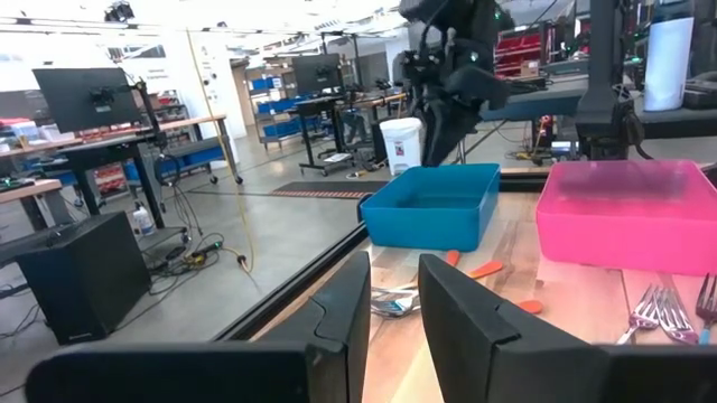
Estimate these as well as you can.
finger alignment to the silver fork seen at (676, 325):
right: 27.4 cm, down: 15.8 cm
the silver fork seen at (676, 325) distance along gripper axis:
17.4 cm
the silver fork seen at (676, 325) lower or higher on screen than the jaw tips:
lower
